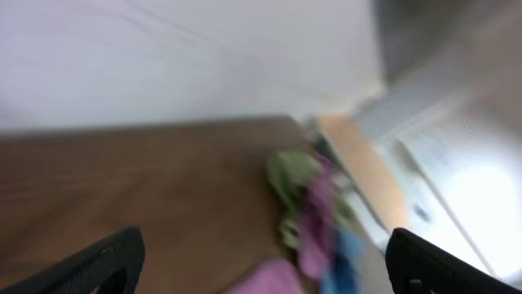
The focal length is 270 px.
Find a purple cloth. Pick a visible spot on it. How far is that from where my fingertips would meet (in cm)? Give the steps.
Where the fingertips would meet: at (260, 241), depth ≈ 9.5 cm
Purple cloth: at (318, 223), depth ≈ 54.7 cm
Ahead = object depth - fingertip depth = 54.7 - 9.5 = 45.2 cm
Right of the fingertips ≈ 11.5 cm
Down from the fingertips ≈ 12.4 cm
Straight-line distance = √(ahead² + right² + down²) = √(45.2² + 11.5² + 12.4²) = 48.3 cm
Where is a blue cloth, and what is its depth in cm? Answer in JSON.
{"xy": [338, 282], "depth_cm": 52.9}
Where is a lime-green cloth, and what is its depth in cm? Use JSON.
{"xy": [294, 167], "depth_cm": 59.1}
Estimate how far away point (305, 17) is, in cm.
44.8
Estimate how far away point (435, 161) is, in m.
3.198
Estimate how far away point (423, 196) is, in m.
3.262
